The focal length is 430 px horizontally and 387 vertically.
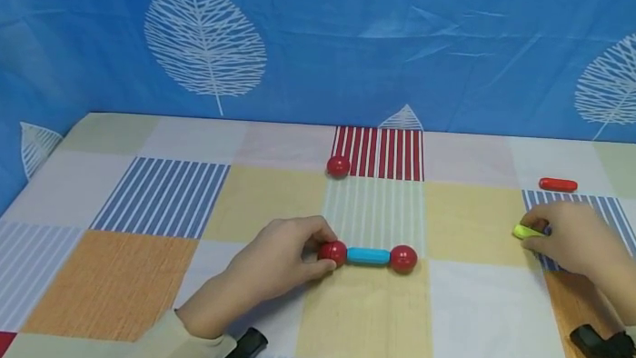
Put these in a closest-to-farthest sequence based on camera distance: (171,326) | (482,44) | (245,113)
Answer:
1. (171,326)
2. (482,44)
3. (245,113)

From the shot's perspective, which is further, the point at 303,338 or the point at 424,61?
the point at 424,61

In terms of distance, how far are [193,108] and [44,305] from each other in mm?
356

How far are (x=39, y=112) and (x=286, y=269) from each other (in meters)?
0.47

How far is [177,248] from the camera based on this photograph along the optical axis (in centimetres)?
55.7

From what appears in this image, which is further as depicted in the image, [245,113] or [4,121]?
[245,113]

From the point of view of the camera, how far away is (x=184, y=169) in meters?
0.65

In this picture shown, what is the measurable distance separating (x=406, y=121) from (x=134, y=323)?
1.586 ft

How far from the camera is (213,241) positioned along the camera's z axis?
0.56m

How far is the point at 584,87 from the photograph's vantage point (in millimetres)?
594

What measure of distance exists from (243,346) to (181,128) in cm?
40.6

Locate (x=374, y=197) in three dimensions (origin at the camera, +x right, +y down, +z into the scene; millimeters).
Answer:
(82, 29, 612)

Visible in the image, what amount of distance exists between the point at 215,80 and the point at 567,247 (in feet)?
1.75

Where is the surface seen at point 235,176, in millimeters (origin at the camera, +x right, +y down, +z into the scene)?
(-120, -5, 639)

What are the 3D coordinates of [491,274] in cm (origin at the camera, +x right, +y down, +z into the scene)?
(21.8, 13.3, 52.6)

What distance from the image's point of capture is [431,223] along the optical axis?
0.58 metres

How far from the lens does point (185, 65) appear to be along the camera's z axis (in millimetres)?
625

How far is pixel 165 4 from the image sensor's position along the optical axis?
1.803 feet

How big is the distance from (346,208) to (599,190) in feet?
1.27

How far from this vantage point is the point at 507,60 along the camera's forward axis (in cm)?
58.0

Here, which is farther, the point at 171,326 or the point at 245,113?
the point at 245,113

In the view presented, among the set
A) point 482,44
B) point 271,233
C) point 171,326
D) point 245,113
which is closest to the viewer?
point 171,326

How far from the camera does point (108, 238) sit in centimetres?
56.5
